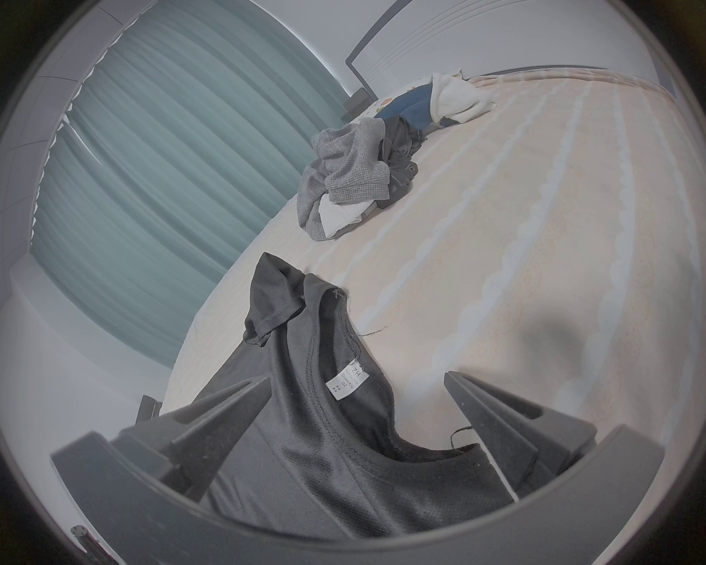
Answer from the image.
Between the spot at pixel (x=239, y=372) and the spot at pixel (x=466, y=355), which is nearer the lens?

The spot at pixel (x=466, y=355) is the nearer one.

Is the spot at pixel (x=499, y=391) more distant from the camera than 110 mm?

Nope.

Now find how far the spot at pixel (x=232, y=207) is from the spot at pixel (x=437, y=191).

It's about 1484 mm.

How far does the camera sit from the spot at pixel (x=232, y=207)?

Around 1218 mm.

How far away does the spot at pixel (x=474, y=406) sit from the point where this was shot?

Maybe 63 mm.

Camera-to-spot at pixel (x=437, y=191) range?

The depth is 212 mm.

